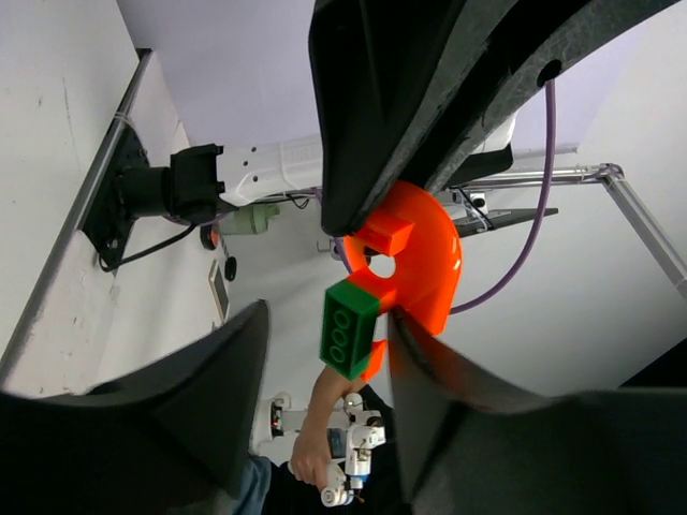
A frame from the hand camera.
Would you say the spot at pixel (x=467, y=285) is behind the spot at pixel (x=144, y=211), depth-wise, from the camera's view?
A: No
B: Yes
B
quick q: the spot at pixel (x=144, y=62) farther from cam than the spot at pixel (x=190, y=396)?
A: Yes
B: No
A
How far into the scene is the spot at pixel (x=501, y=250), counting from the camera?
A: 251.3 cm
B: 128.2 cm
B
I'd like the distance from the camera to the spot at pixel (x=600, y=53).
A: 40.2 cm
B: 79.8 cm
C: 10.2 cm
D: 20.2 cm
B
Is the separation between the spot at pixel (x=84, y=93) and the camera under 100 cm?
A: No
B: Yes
B
